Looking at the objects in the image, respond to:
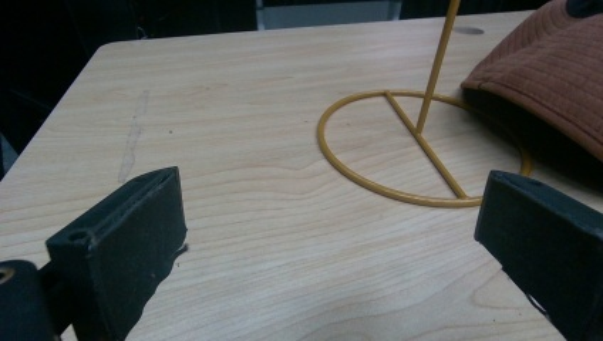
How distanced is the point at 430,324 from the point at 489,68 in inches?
9.07

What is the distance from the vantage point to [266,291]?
0.147 meters

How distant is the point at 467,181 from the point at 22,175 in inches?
12.21

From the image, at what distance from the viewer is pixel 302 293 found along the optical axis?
14.7cm

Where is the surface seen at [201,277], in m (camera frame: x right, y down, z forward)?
(-0.050, 0.053, 0.153)

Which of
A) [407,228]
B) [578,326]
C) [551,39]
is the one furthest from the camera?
[551,39]

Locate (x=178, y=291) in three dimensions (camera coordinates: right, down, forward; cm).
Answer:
(-5.9, 5.8, 14.7)

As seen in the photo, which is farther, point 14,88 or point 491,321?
point 14,88

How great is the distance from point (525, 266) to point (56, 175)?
26.9 cm

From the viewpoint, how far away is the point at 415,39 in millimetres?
458

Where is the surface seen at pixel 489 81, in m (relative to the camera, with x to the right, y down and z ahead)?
(0.150, -0.071, 0.244)

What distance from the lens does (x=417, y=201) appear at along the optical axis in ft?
0.629

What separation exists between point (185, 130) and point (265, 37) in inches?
10.55

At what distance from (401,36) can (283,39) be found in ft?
0.592

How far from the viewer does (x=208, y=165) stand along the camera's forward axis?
0.224m

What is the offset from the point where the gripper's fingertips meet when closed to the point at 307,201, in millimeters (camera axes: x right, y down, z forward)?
(-6, 12, 82)

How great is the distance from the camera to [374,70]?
36.6 cm

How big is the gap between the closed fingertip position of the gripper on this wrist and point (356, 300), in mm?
63

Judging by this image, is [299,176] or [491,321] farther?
[299,176]

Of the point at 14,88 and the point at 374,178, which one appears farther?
the point at 14,88

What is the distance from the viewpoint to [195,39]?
1.512 feet

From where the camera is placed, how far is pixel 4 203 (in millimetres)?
195

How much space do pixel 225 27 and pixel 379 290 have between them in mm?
1650

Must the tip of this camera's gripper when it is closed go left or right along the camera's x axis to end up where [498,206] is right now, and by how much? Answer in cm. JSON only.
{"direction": "right", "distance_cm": 4.4}

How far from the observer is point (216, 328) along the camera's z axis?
0.134 m

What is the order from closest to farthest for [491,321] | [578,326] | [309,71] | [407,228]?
[578,326]
[491,321]
[407,228]
[309,71]

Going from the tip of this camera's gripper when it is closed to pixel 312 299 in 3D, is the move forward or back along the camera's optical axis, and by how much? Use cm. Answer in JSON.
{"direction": "forward", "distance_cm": 3.1}
